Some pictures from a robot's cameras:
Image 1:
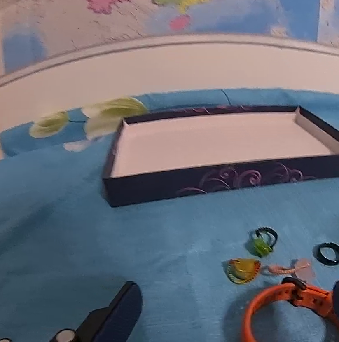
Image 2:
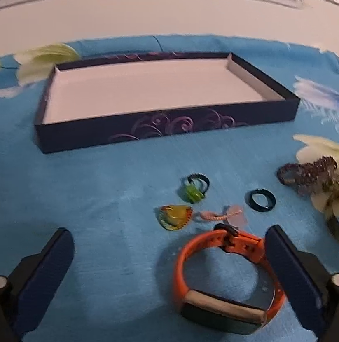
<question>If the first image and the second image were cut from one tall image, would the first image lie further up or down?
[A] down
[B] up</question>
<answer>B</answer>
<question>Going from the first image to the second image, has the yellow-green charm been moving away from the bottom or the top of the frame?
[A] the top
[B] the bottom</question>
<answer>B</answer>
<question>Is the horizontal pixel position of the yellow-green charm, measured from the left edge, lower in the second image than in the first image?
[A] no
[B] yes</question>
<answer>B</answer>
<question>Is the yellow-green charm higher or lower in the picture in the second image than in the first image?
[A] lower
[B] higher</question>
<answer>B</answer>
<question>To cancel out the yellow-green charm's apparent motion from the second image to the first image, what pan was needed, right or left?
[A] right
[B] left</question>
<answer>A</answer>
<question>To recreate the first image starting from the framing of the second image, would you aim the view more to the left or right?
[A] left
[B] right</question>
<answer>A</answer>
